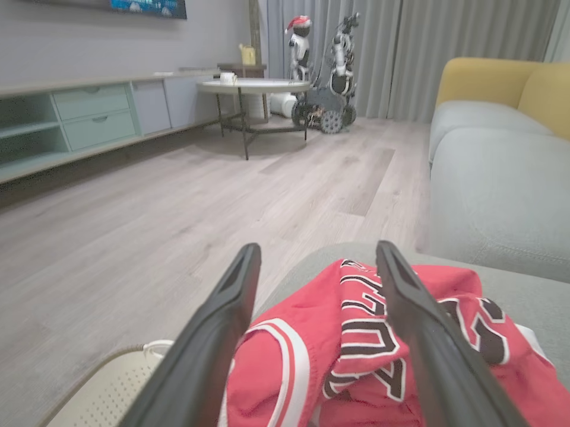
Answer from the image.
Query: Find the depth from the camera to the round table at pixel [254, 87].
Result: 72 inches.
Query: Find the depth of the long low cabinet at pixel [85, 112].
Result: 63 inches.
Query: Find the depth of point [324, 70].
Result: 112 inches.
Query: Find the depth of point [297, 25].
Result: 123 inches.
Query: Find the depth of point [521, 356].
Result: 7 inches.
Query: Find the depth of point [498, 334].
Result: 7 inches.
